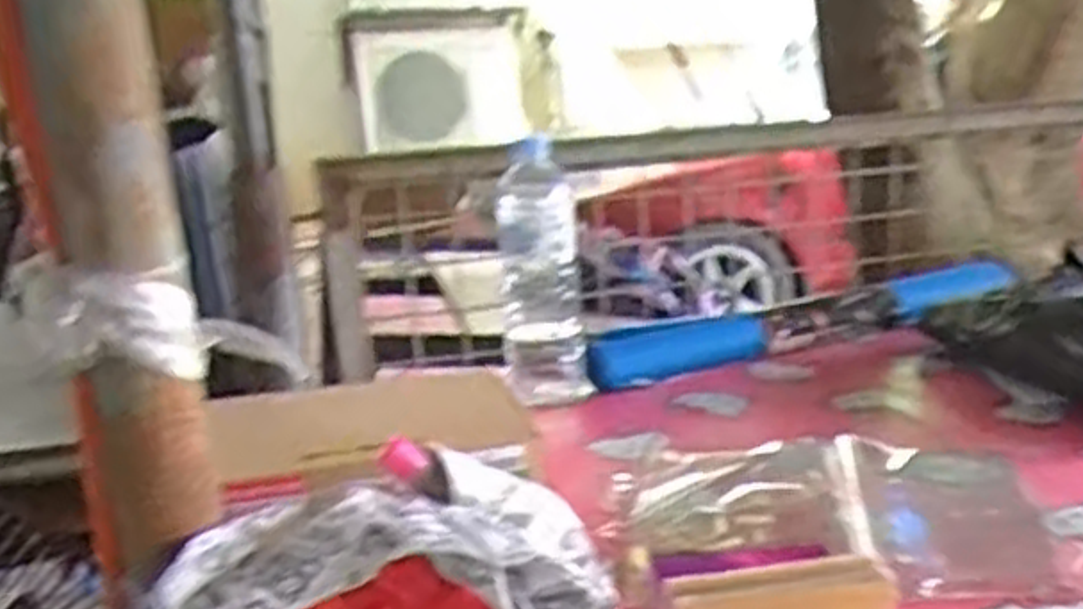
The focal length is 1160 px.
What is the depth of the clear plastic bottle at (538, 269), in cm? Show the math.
Edge pixels: (527, 137), (553, 404)
True size ~ 27.6 cm
Size in pixels = sqrt((553 - 527)**2 + (404 - 137)**2) = 268 px
Depth = focal length * true size / size in pixels = 1160 * 27.6 / 268 = 119.5 cm
